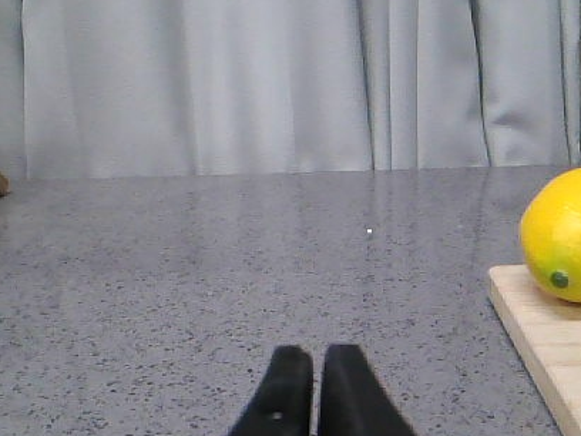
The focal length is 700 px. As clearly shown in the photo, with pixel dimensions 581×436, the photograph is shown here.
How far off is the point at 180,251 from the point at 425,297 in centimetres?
19.9

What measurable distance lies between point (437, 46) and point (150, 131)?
1.025 feet

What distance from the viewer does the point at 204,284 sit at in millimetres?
473

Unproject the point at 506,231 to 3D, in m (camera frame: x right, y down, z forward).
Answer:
(0.168, 0.011, 0.543)

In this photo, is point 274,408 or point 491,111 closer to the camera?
point 274,408

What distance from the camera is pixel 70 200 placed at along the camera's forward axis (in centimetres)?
68.6

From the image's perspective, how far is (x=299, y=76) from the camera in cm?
72.2

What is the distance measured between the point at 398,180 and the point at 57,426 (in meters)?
0.455

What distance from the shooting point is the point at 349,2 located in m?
0.702

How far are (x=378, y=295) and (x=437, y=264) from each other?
2.68 inches

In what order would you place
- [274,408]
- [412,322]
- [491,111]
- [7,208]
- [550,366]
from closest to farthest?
[274,408]
[550,366]
[412,322]
[7,208]
[491,111]

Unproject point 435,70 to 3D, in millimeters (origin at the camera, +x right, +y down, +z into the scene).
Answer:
(147, -150, 704)

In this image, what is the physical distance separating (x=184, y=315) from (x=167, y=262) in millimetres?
92

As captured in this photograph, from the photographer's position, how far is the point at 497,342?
374 millimetres

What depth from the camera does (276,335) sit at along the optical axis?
1.302ft

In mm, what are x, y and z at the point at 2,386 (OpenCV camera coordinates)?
(-144, 84, 363)

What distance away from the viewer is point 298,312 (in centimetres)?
42.3

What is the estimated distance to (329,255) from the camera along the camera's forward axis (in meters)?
0.512

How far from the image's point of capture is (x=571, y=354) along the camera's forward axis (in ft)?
1.058

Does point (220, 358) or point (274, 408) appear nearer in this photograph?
point (274, 408)

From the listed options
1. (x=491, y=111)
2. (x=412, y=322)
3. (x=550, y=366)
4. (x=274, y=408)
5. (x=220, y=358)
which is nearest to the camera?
(x=274, y=408)

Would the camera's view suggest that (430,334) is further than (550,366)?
Yes

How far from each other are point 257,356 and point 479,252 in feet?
0.674
